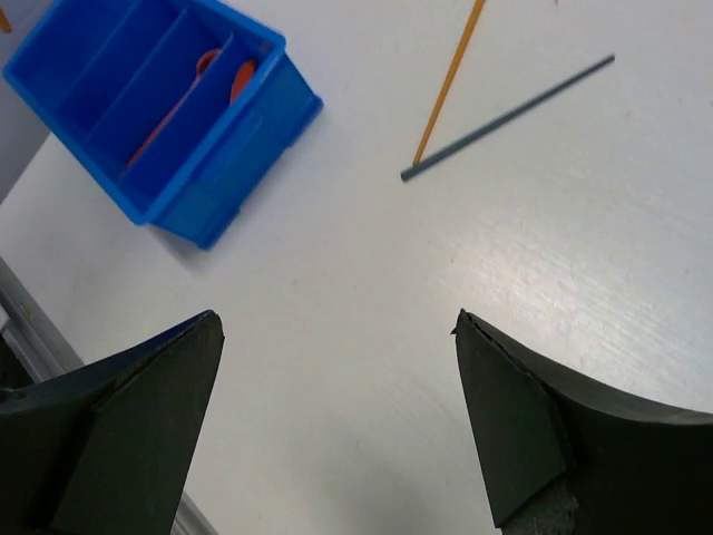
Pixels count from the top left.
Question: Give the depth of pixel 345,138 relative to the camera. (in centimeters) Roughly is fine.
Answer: Looks like 41 cm.

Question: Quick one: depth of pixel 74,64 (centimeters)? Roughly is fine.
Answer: About 54 cm.

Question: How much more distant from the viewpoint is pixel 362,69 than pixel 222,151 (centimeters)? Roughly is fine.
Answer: 6 cm more distance.

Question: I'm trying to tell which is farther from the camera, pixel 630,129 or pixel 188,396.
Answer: Pixel 630,129 is further away.

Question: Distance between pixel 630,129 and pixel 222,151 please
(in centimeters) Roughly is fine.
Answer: They're about 32 cm apart.

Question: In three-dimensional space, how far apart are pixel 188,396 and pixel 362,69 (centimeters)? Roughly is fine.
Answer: roughly 39 cm

